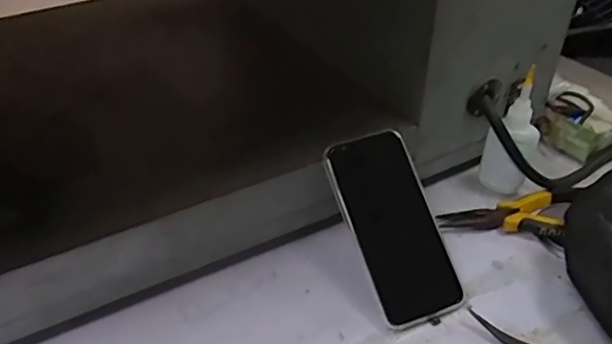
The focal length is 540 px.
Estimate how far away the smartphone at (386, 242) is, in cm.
46.1
